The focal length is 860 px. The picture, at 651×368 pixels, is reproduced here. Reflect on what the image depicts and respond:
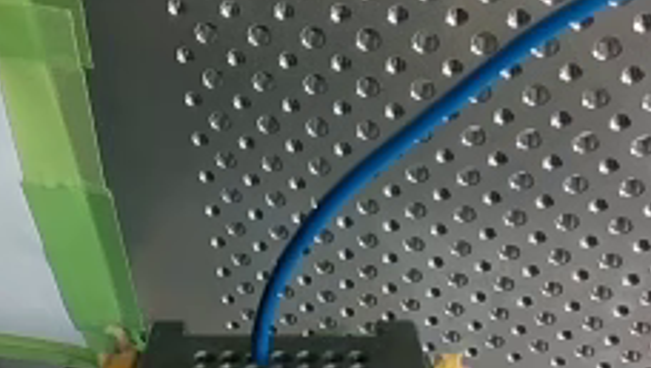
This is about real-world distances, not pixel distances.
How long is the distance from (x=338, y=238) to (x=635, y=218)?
0.12 m

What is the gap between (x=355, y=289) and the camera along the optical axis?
0.40m

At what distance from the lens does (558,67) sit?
311 millimetres

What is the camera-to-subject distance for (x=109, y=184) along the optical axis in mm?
385

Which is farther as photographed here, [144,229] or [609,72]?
[144,229]

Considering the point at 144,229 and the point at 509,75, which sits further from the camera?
the point at 144,229

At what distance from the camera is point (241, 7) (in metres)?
0.32

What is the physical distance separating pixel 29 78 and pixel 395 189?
0.16m

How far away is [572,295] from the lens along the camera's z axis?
38.2cm

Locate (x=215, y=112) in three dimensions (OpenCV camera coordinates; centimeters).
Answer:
(-4.4, -2.9, 34.7)

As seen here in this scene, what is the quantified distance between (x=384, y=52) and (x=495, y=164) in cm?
6.6

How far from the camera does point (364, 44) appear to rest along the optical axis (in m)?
0.32

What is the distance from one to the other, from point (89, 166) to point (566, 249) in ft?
0.69

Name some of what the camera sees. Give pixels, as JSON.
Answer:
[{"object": "blue cable", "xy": [461, 95]}]

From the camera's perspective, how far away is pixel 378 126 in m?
0.34

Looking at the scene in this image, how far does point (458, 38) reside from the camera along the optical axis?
30.9cm

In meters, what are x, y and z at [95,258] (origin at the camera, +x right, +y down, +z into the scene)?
(-0.114, 0.037, 0.420)
